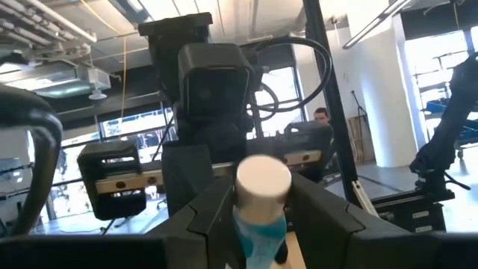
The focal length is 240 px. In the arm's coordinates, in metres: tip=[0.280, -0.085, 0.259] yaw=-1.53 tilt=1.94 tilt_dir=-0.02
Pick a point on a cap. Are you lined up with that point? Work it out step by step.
Cap: at (263, 178)
Where the gripper would land if lowered straight down: (272, 237)
Offset right in the image: about -0.001 m
Offset up in the image: about -0.015 m (measured parallel to the ground, though from here the point appears above the landing spot)
Image right, in the arm's axes = (cos(yaw), sin(yaw)) = (cos(-1.53), sin(-1.53)) = (0.041, -0.999)
Image up, in the arm's axes = (-sin(yaw), cos(yaw)) = (0.999, 0.041)
Move = offset right * image right + offset up * image up = -0.001 * (0.041, -0.999) + (-0.015) * (0.999, 0.041) = (-0.015, 0.000) m
New position = tip + move = (0.280, -0.085) + (-0.015, 0.000) = (0.265, -0.085) m
Distance to move = sqrt((-0.015)^2 + 0.000^2) = 0.015 m
Lined up (within 0.02 m)? 0.015 < 0.02, so yes
